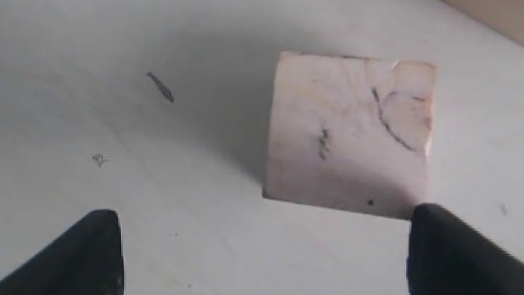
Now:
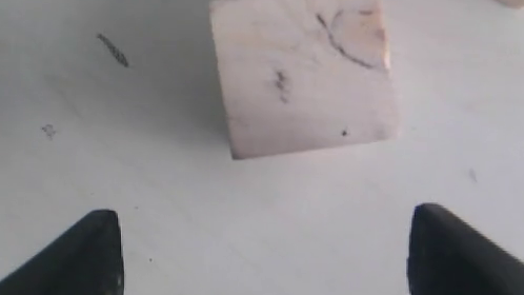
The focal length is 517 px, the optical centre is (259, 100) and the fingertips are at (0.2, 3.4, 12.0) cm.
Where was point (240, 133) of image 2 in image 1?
[275, 175]
